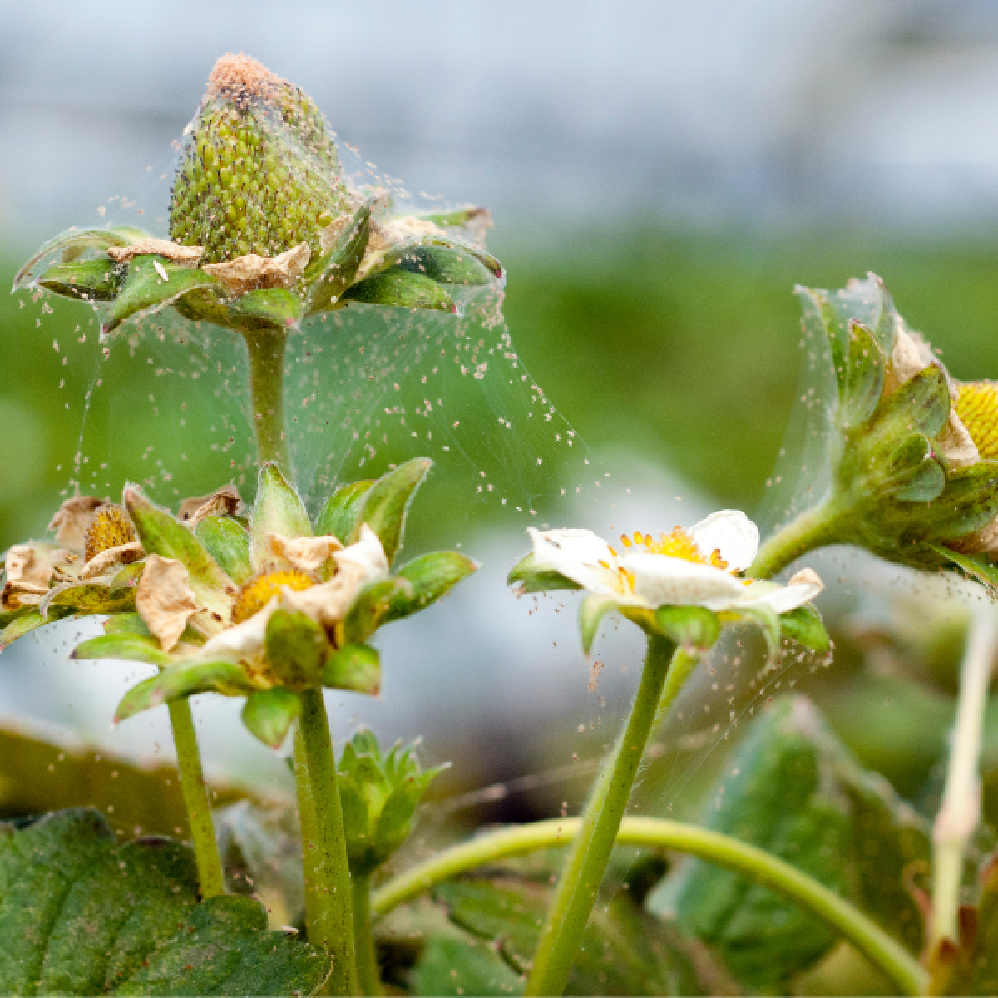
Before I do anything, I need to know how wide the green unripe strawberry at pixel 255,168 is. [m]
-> 0.013 m
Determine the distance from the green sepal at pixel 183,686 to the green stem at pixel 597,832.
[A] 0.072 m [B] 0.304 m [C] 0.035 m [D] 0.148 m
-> [C] 0.035 m
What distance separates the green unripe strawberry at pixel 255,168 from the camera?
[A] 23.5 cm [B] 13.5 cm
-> [B] 13.5 cm
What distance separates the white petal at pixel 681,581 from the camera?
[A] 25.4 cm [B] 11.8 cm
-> [B] 11.8 cm
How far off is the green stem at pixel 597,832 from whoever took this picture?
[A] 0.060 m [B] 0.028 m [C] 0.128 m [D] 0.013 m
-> [C] 0.128 m
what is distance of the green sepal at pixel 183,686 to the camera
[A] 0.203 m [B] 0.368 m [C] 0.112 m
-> [C] 0.112 m
